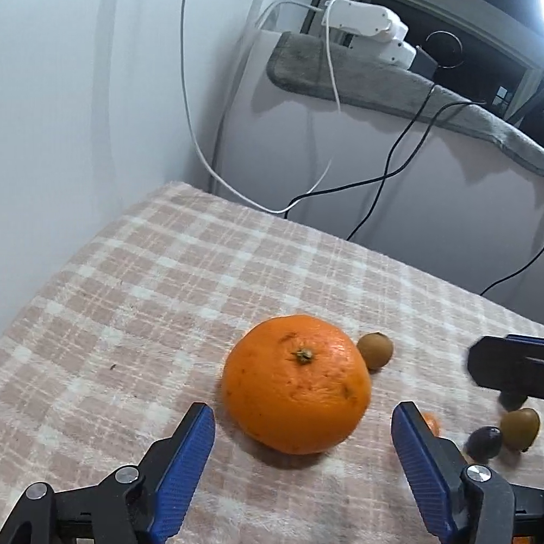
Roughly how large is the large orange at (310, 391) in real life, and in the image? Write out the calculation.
Actual size ≈ 6.5 cm
Edges: (232, 349), (360, 418)
Size in the image = √((360 - 232)² + (418 - 349)²) = 145 px
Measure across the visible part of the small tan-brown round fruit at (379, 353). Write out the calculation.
Actual size ≈ 2.3 cm
Edges: (369, 334), (385, 365)
Size in the image = √((385 - 369)² + (365 - 334)²) = 35 px
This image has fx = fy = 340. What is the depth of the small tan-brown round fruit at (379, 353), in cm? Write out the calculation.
Distance = focal length · actual size / size in the image = 340 · 2.3 / 35 = 22.3 cm
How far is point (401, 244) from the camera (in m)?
0.49
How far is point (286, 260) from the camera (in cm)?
27.4
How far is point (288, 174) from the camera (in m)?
0.45
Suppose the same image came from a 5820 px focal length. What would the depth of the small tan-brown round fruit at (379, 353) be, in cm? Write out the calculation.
Distance = focal length · actual size / size in the image = 5820 · 2.3 / 35 = 382.5 cm
